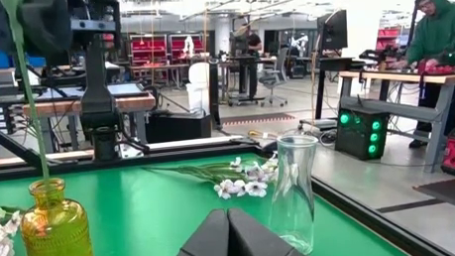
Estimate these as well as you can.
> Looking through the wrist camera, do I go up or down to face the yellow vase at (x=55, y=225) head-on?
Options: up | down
down
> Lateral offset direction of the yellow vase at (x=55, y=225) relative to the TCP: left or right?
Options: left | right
left
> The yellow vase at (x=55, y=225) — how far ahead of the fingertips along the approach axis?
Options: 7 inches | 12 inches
7 inches
